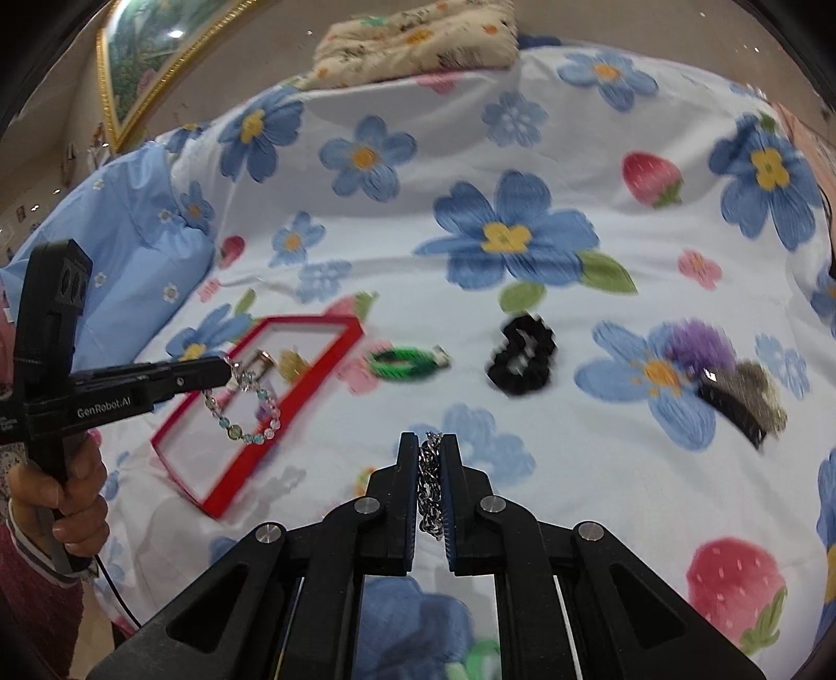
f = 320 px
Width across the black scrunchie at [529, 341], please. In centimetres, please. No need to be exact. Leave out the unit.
5
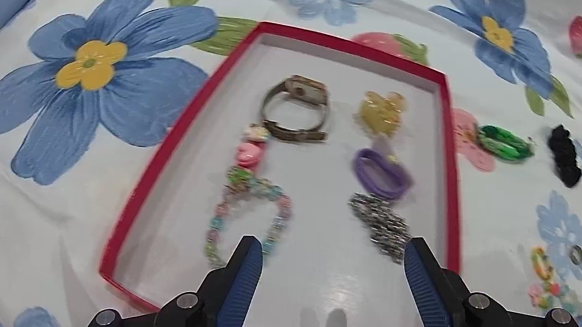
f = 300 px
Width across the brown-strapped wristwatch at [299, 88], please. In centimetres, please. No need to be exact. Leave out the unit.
6
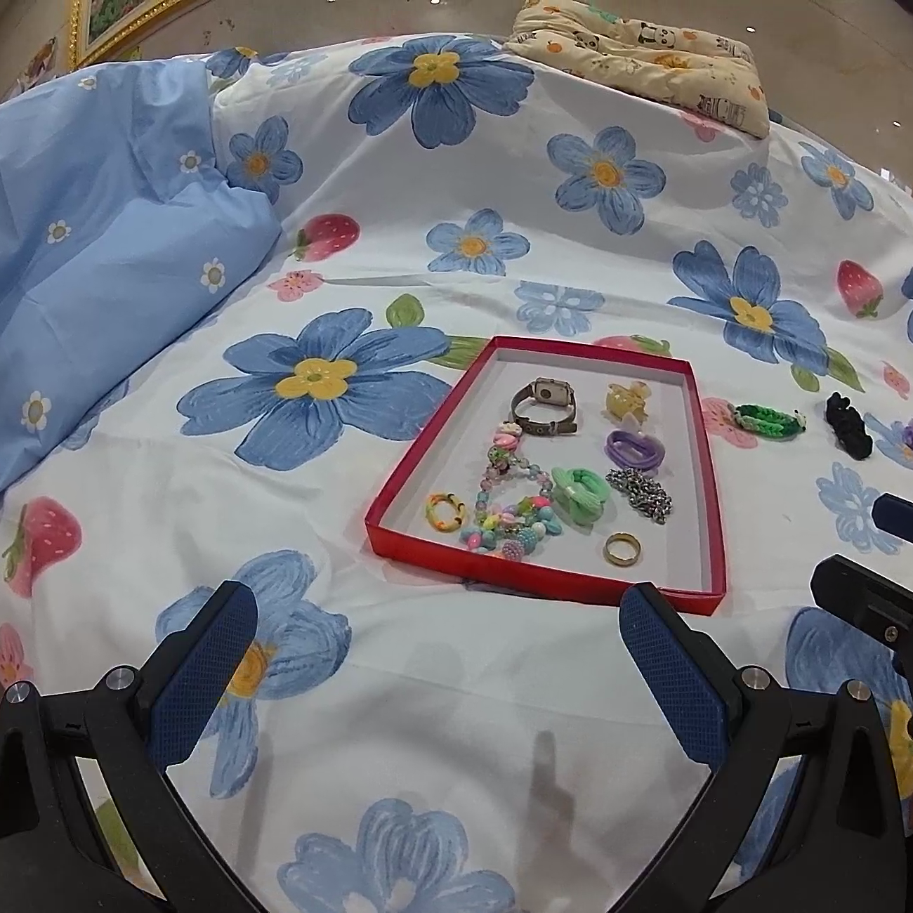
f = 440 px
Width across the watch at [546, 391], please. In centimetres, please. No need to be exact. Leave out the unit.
6
